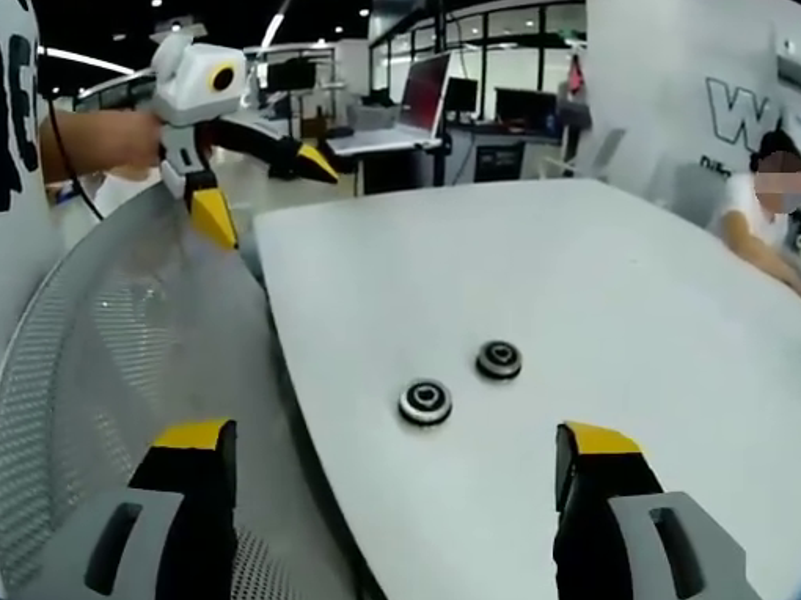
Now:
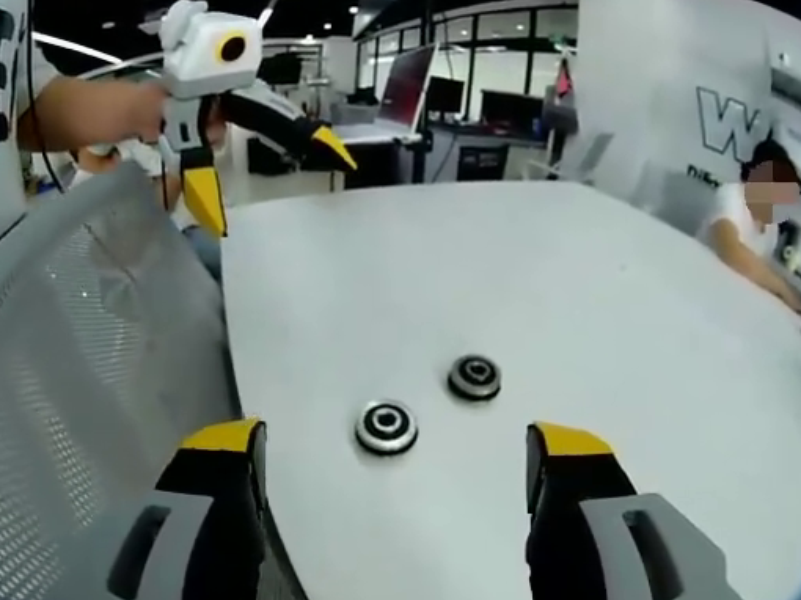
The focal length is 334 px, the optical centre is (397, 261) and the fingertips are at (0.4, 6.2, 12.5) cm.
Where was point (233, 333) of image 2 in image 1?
[279, 330]
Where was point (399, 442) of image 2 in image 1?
[437, 414]
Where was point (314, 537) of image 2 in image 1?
[367, 498]
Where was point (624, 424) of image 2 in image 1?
[635, 405]
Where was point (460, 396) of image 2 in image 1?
[487, 375]
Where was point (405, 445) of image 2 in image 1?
[442, 416]
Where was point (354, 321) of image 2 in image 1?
[388, 314]
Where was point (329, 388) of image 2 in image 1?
[371, 371]
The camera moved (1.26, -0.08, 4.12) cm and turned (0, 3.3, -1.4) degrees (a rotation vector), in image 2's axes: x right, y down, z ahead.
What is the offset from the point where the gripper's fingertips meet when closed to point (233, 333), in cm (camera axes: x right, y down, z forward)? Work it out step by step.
In image 1: (279, 330)
Lens distortion: too large to triangulate
Estimated depth ≈ 29.2 cm
Right of the camera ≈ -16.0 cm
Down from the camera ≈ 7.1 cm
From the fingertips = (right, down, depth) − fingertips = (-16.0, 7.1, 29.2) − (0.4, 6.2, 12.5) = (-16.4, 0.9, 16.7) cm
Would closing now pinch that exact spot? no
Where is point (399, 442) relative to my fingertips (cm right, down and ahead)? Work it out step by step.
In image 1: (437, 414)
Lens distortion: too large to triangulate
Estimated depth ≈ 19.3 cm
Right of the camera ≈ 0.2 cm
Down from the camera ≈ 11.7 cm
From the fingertips = (right, down, depth) − fingertips = (0.2, 11.7, 19.3) − (0.4, 6.2, 12.5) = (-0.2, 5.5, 6.8) cm
Would closing now pinch that exact spot? no
